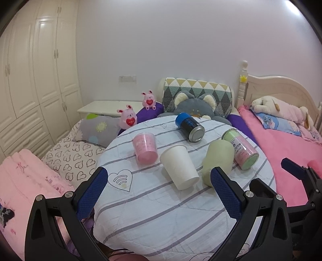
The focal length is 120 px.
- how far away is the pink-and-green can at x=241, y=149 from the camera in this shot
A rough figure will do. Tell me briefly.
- Depth: 28 centimetres.
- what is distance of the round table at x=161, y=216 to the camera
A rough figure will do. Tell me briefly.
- About 20 centimetres from the camera.
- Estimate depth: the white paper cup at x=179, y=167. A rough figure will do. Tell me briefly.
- 25 centimetres from the camera.
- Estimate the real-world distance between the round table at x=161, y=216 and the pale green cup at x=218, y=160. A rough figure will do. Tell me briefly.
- Estimated: 17 centimetres.
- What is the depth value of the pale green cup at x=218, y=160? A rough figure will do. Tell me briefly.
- The depth is 25 centimetres.
